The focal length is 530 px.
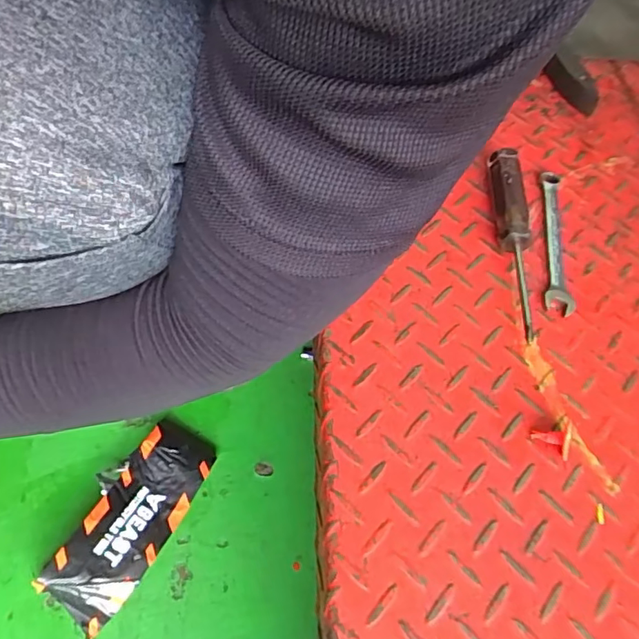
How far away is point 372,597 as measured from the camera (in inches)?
11.52

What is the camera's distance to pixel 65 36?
0.16m

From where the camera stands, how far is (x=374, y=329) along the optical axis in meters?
0.39

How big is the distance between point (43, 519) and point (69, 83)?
0.38m

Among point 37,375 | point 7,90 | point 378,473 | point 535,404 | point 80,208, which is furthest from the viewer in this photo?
point 535,404

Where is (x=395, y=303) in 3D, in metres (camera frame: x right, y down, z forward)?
(0.057, -0.012, 0.401)

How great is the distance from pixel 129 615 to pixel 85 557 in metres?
0.06

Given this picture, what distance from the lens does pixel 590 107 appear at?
57.5 centimetres

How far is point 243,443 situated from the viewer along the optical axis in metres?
0.48

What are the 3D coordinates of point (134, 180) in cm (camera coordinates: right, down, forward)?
(-6.8, -5.1, 19.4)

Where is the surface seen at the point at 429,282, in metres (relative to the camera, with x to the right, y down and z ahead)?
(0.086, -0.029, 0.416)

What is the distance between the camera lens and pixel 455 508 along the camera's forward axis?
0.32 metres

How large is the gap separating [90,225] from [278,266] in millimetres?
73

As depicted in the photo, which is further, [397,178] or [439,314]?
[439,314]

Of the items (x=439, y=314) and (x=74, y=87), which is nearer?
(x=74, y=87)

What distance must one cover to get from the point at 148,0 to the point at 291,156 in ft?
0.24

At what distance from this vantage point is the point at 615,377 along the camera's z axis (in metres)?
0.39

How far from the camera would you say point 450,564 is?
307mm

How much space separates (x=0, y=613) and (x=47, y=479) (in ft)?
0.32

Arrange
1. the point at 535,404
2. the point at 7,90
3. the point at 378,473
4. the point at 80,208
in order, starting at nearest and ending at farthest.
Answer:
the point at 7,90 → the point at 80,208 → the point at 378,473 → the point at 535,404

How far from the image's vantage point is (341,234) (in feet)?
0.69

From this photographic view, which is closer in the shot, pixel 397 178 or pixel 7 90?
pixel 7 90

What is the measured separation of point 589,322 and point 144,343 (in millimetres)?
350
